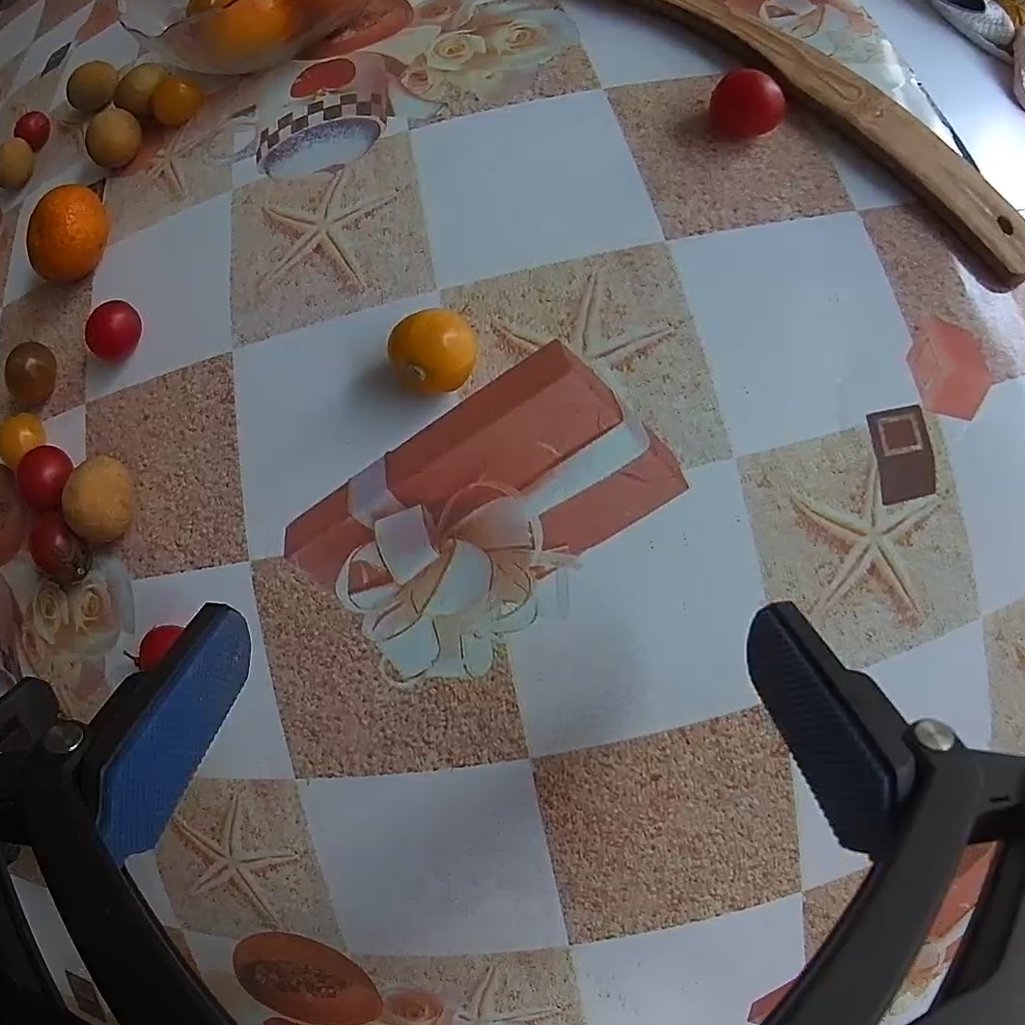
Q1. To grasp the yellow fruit, what opening width is needed?
A1. 2.2 cm

Q2. Next, the distance between the red tomato at (745,103) and the yellow fruit at (431,349).
A2. 11.9 cm

Q3. Camera-to-yellow fruit range?
A3. 14.0 cm

